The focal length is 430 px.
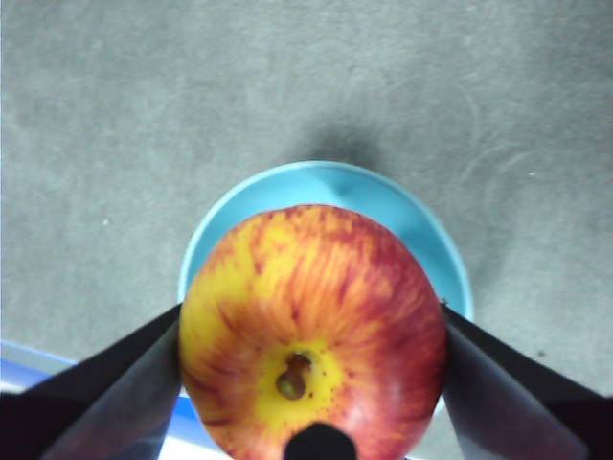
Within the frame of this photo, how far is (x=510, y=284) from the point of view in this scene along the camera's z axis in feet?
0.69

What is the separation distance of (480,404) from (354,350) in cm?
3.4

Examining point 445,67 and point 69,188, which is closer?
point 445,67

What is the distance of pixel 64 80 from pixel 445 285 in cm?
24.2

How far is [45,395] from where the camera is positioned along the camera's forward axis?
0.227ft

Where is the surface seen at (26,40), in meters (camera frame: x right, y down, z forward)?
(-0.173, -0.113, 0.259)

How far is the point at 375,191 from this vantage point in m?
0.18

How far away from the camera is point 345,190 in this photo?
0.19 meters

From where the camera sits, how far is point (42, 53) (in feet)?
0.84

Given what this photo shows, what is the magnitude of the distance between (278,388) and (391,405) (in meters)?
0.02

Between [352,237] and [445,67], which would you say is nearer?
[352,237]

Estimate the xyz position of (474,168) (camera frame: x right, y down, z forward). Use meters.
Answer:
(0.078, -0.029, 0.210)

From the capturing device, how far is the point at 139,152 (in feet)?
0.82

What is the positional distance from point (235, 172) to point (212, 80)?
0.166 feet

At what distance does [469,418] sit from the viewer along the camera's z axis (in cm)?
10.4

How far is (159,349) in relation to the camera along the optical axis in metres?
0.10

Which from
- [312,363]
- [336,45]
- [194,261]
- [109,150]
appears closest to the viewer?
[312,363]

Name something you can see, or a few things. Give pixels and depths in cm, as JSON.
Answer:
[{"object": "light-blue bowl", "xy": [326, 183], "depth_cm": 18.9}]
